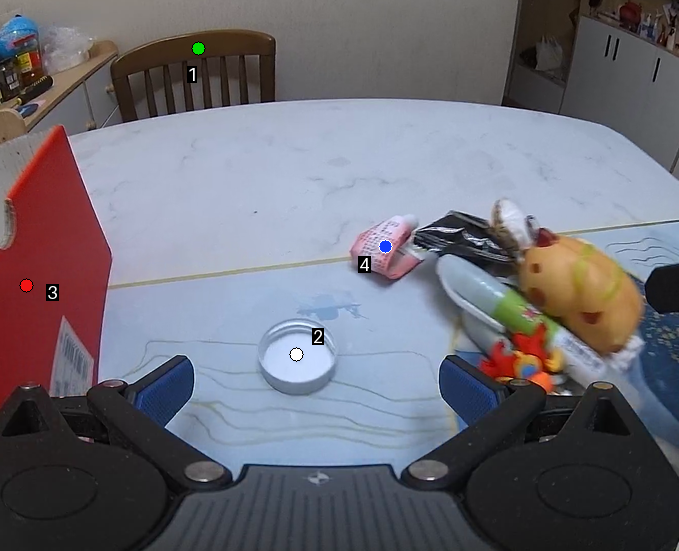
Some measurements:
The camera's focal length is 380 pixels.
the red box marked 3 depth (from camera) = 0.119 m
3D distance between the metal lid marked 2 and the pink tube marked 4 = 0.083 m
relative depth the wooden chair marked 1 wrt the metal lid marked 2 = 0.626 m
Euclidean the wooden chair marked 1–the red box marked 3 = 0.955 m
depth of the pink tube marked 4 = 0.227 m
